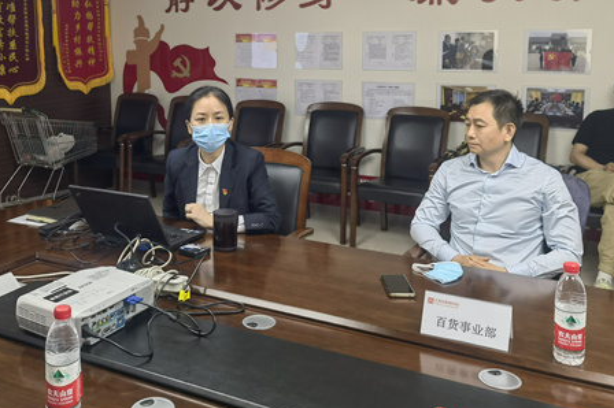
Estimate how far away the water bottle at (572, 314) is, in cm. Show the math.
Edge pixels: (572, 261), (569, 366)
True span ≈ 24.1 cm
Span in the image = √((572 - 569)² + (366 - 261)²) = 105 px
Focal length ≈ 640 px
Distance from the camera = focal length · true span / span in the image = 640 · 24.1 / 105 = 146.9 cm
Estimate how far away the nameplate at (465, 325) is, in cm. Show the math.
Edge pixels: (421, 312), (512, 329)
True span ≈ 22.7 cm
Span in the image = √((512 - 421)² + (329 - 312)²) = 93 px
Distance from the camera = focal length · true span / span in the image = 640 · 22.7 / 93 = 156.2 cm
